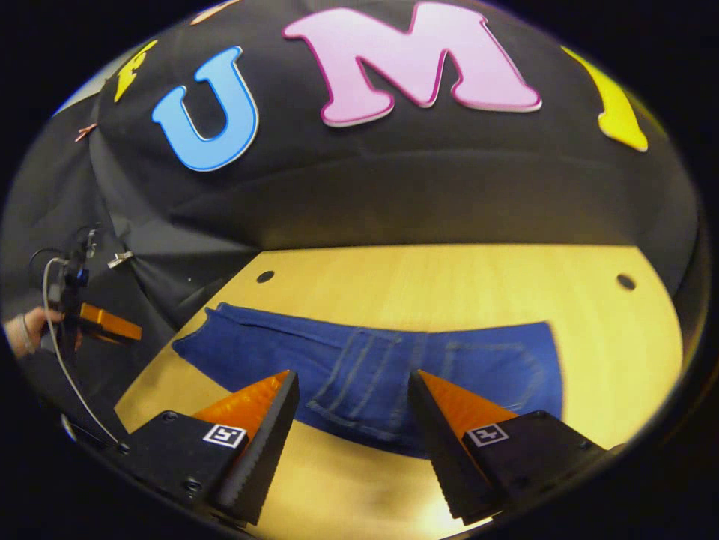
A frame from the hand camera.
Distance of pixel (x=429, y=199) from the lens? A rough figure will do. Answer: 0.42 m.
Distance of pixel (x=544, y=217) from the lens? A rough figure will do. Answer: 0.35 m.
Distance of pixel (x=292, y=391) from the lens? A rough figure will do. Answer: 0.12 m.
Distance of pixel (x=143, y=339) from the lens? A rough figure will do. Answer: 0.59 m.
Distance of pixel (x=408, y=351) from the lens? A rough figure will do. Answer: 0.28 m.
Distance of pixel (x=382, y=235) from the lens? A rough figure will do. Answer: 0.52 m.
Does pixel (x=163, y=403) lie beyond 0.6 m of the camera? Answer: No.
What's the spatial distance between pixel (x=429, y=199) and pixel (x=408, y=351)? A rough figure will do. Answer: 0.31 m.
